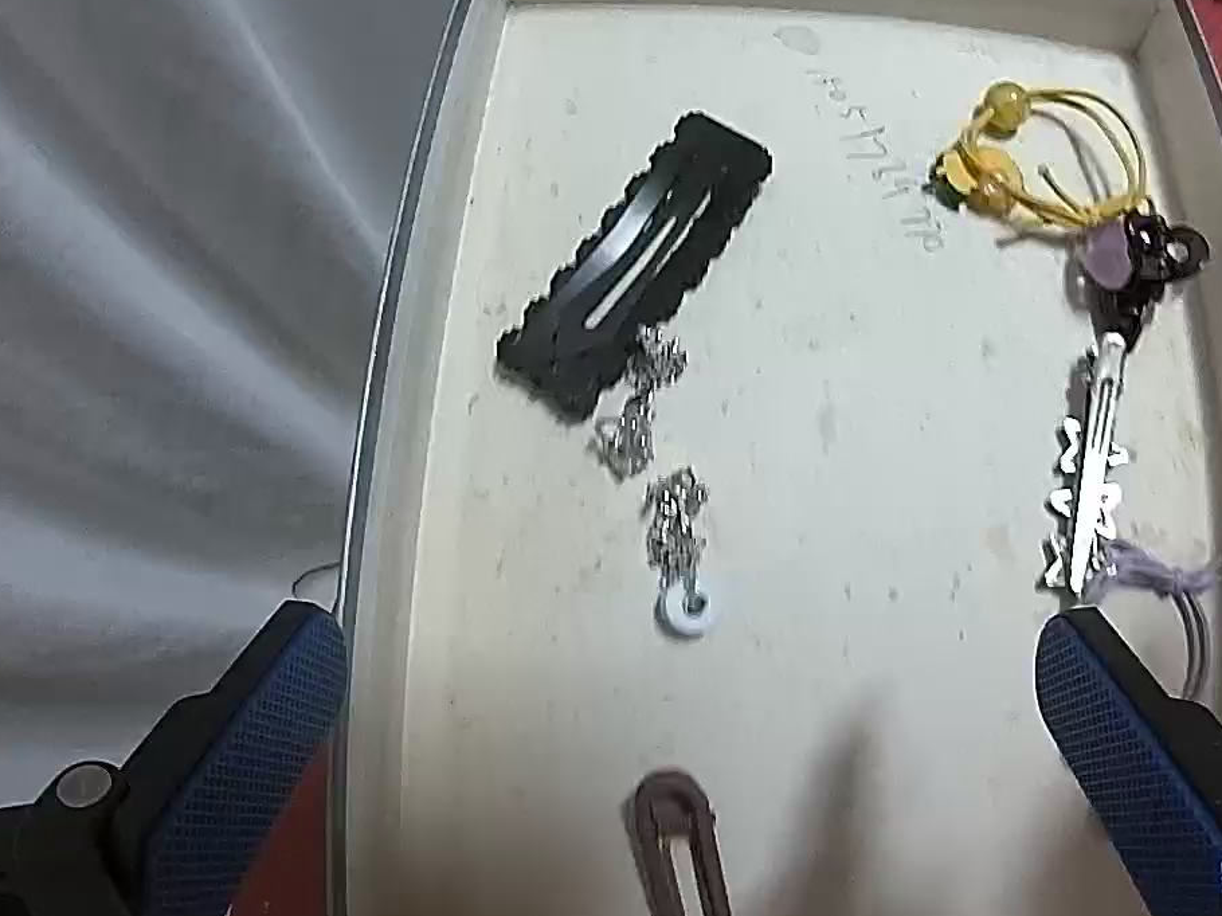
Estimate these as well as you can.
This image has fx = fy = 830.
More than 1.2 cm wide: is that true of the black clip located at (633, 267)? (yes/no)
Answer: Yes.
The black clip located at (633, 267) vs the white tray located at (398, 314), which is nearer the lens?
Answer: The white tray.
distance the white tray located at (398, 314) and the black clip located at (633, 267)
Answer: 2.2 in.
